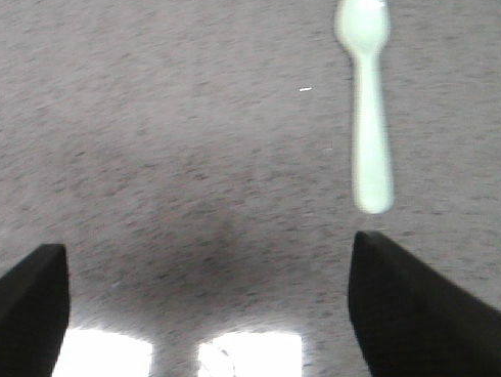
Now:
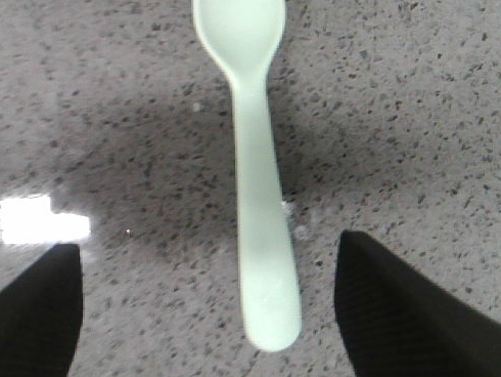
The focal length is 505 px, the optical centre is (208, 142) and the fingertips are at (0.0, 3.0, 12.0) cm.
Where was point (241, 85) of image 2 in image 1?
[363, 60]
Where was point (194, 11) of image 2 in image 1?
[337, 26]
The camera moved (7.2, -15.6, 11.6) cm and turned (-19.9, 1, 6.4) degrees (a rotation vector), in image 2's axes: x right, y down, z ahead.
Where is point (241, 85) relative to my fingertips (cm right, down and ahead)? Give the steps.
Same point in image 1: (363, 60)
Lens distortion: small
Corrected for the turn = (363, 60) rotated by (19.9, -1, -6.4) degrees = (352, -158)
Parallax in y = -158 − 85 = -243 px
Pixels from centre = -158 − 142 = -300 px
Depth = (focal length × move down − pixels from centre × move ahead) ÷ parallax = (505 × (-15.6) − (-300) × 11.6) ÷ (-243) = (-7878 − (-3480)) ÷ (-243) = -4398 ÷ (-243) = 18.1 cm
Right of the camera = (x − centre x) × depth ÷ focal length = (241 − 208) × 18.1 ÷ 505 = 1.2 cm
Down from the camera = (y − centre y) × depth ÷ focal length = (85 − 142) × 18.1 ÷ 505 = -2.0 cm
Offset = (right, down, depth) − fingertips = (1.2, -2.0, 18.1) − (0.0, 3.0, 12.0) = (1.2, -5.0, 6.1) cm
Would the fingertips close on that exact spot? no
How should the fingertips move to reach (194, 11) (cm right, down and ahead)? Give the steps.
Same point in image 1: (337, 26)
Lens distortion: small
Corrected for the turn = (337, 26) rotated by (19.9, -1, -6.4) degrees = (321, -199)
Parallax in y = -199 − 11 = -210 px
Pixels from centre = -199 − 142 = -341 px
Depth = (focal length × move down − pixels from centre × move ahead) ÷ parallax = (505 × (-15.6) − (-341) × 11.6) ÷ (-210) = (-7878 − (-3955.6)) ÷ (-210) = -3922.4 ÷ (-210) = 18.7 cm
Right of the camera = (x − centre x) × depth ÷ focal length = (194 − 208) × 18.7 ÷ 505 = -0.5 cm
Down from the camera = (y − centre y) × depth ÷ focal length = (11 − 142) × 18.7 ÷ 505 = -4.9 cm
Offset = (right, down, depth) − fingertips = (-0.5, -4.9, 18.7) − (0.0, 3.0, 12.0) = (-0.5, -7.9, 6.7) cm
Would the fingertips close on that exact spot? no
